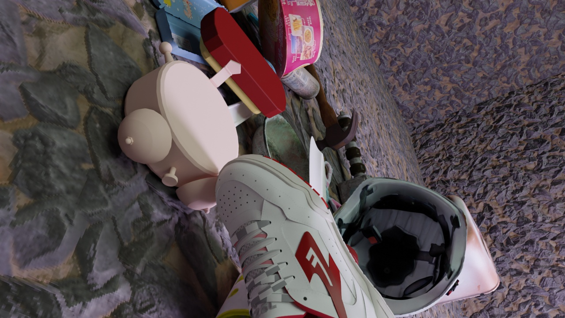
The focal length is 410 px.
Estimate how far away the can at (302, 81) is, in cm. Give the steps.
Endpoints: (289, 72), (315, 96)
True size ≈ 7.6 cm
Size in pixels = √((315 − 289)² + (96 − 72)²) = 35 px
Depth = focal length × true size ÷ size in pixels = 410 × 7.6 ÷ 35 = 89.0 cm
